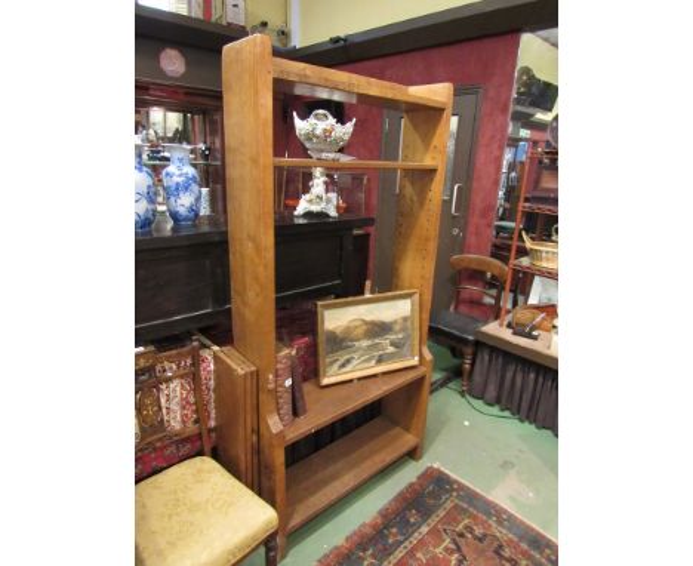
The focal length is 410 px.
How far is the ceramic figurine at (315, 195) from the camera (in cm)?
183.4
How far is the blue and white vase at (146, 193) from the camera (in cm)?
126.1
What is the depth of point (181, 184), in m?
1.397
